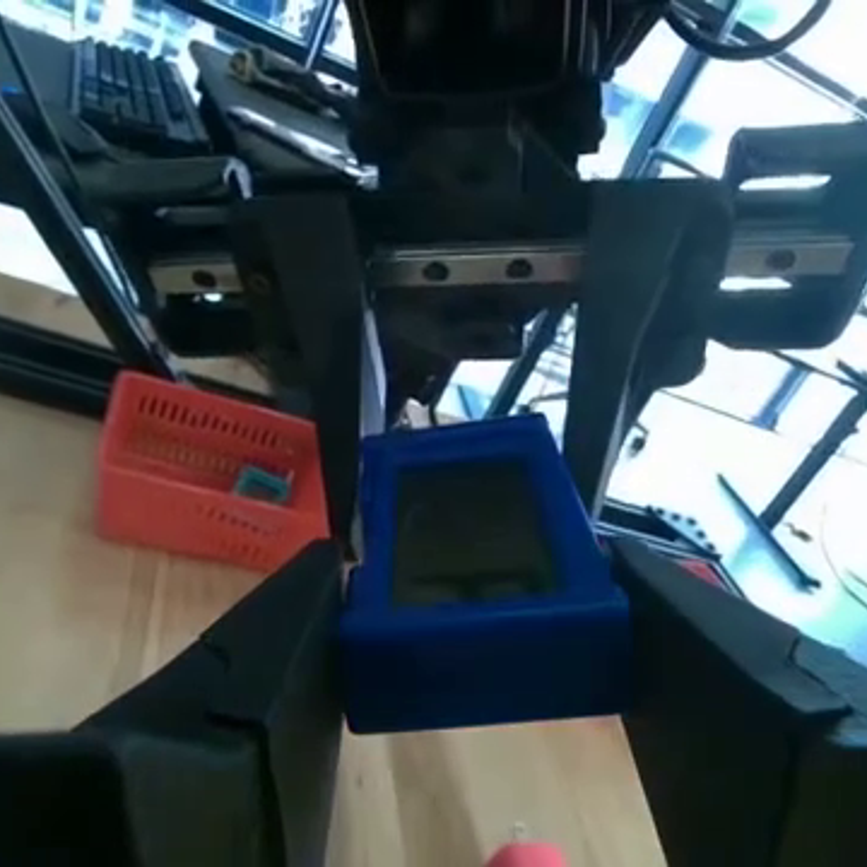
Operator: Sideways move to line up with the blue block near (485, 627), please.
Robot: left 0.2 centimetres
